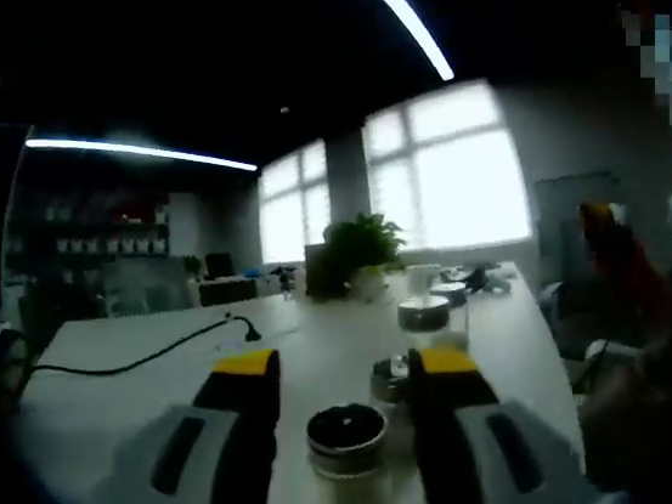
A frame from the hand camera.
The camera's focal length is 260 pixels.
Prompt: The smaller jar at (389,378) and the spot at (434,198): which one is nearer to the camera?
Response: smaller jar at (389,378)

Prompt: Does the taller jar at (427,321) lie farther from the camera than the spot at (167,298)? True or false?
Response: false

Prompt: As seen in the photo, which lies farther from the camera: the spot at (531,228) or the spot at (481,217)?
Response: spot at (481,217)

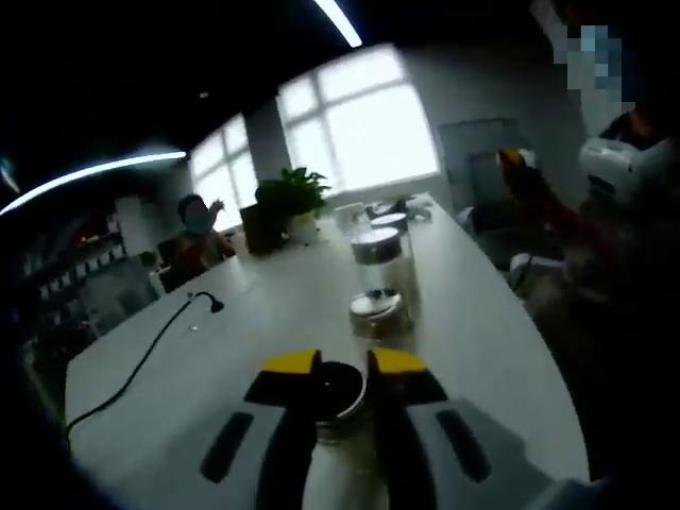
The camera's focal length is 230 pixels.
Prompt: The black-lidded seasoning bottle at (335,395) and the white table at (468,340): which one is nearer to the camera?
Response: black-lidded seasoning bottle

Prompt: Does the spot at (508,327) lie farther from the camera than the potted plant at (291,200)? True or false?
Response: false

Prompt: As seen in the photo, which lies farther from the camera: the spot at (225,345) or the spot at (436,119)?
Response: spot at (436,119)

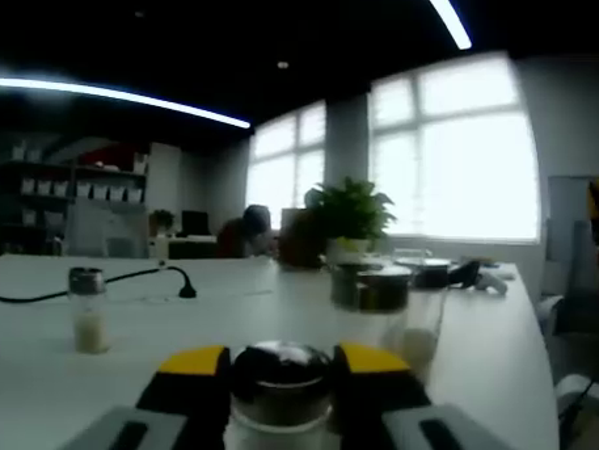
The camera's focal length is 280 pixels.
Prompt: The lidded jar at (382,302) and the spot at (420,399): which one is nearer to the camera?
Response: spot at (420,399)

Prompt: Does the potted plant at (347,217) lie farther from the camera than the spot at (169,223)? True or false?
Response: false

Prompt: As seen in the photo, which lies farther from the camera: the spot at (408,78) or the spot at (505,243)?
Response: spot at (408,78)

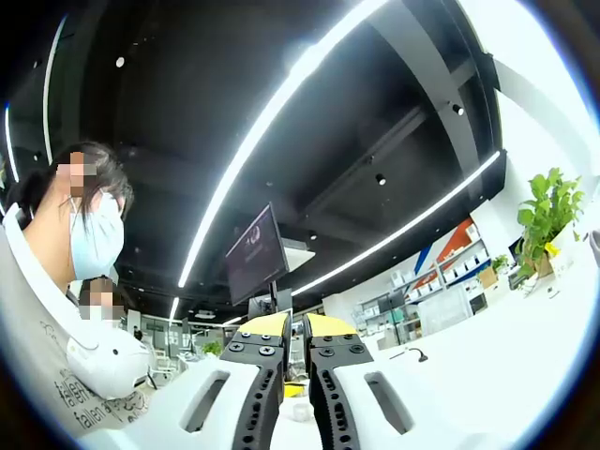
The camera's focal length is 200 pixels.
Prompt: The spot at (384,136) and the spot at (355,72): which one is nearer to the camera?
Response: spot at (355,72)

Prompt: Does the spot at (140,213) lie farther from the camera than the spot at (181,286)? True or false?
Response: false

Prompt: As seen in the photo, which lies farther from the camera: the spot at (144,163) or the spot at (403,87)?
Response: spot at (144,163)

